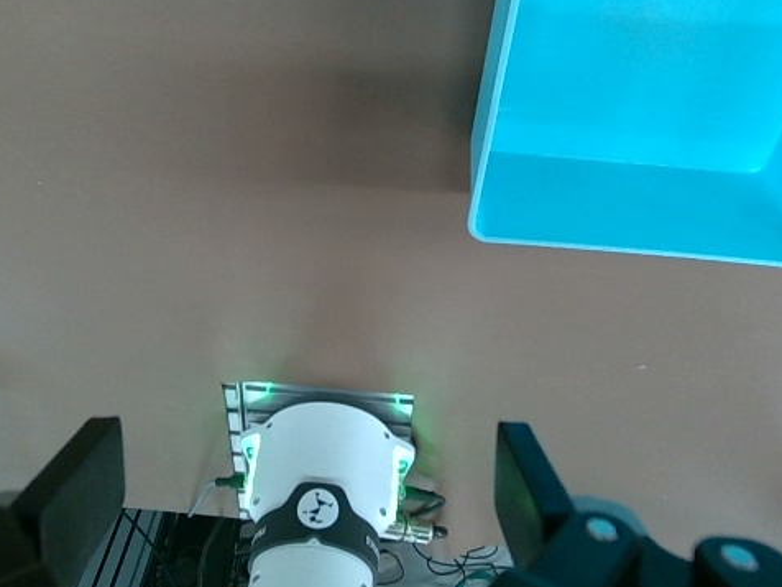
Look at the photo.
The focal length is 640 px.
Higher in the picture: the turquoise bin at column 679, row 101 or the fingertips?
the turquoise bin at column 679, row 101
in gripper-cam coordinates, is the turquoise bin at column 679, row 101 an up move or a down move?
up
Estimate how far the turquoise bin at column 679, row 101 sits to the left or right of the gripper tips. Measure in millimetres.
right: 239 mm
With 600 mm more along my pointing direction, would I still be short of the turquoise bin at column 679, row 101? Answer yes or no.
no
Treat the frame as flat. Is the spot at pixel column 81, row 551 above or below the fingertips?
below
